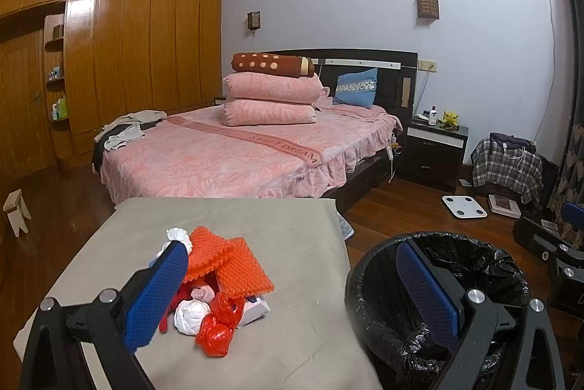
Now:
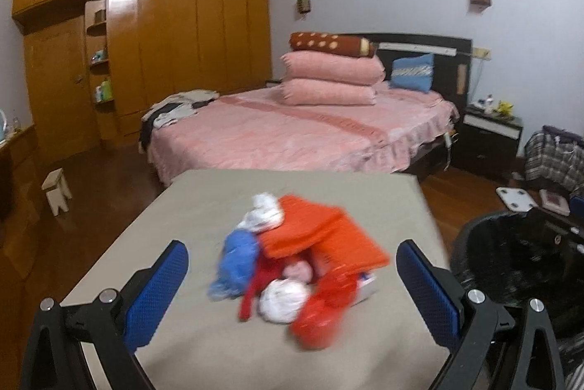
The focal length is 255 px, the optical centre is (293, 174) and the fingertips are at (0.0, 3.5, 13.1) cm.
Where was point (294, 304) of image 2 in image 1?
[197, 320]
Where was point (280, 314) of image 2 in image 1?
[188, 328]
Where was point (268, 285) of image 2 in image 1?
[179, 304]
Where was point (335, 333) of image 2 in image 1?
[229, 345]
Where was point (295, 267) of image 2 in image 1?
[199, 290]
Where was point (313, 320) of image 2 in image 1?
[206, 333]
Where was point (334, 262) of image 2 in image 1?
[224, 287]
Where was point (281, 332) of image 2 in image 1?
[191, 342]
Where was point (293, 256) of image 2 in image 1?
[196, 281]
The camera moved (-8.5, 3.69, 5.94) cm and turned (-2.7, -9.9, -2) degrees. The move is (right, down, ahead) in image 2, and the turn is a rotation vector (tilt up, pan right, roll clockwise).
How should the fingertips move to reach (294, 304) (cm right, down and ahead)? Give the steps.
In image 1: (197, 320)
Lens distortion: too large to triangulate
Estimated depth ≈ 24.8 cm
Right of the camera ≈ 0.1 cm
Down from the camera ≈ 13.9 cm
From the fingertips = (right, down, depth) − fingertips = (0.1, 13.9, 24.8) − (0.0, 3.5, 13.1) = (0.1, 10.4, 11.7) cm
Between the fingers? no
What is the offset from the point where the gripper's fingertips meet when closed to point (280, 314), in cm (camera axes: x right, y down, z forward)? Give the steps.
In image 1: (188, 328)
Lens distortion: too large to triangulate
Estimated depth ≈ 24.8 cm
Right of the camera ≈ -1.4 cm
Down from the camera ≈ 15.4 cm
From the fingertips = (right, down, depth) − fingertips = (-1.4, 15.4, 24.8) − (0.0, 3.5, 13.1) = (-1.4, 11.9, 11.7) cm
Between the fingers? no
